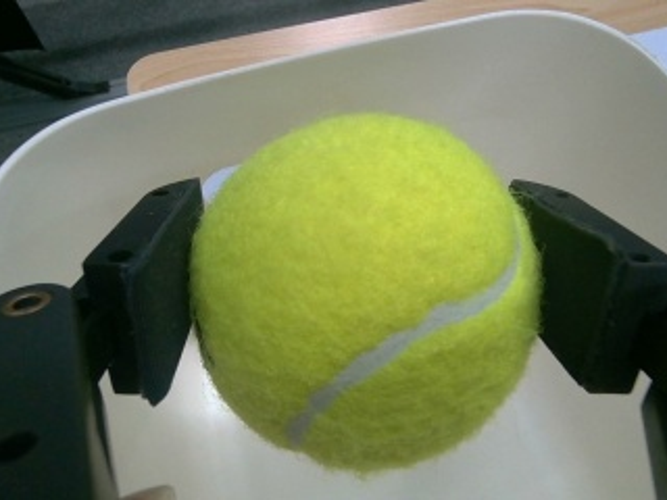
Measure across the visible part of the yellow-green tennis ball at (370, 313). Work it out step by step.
Actual size ≈ 5.3 cm
Edges: (340, 118), (395, 466)
Apparent size = sqrt((395 - 340)^2 + (466 - 118)^2) = 352 px
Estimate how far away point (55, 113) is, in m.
1.172
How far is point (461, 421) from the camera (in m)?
0.066
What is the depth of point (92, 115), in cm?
11.7
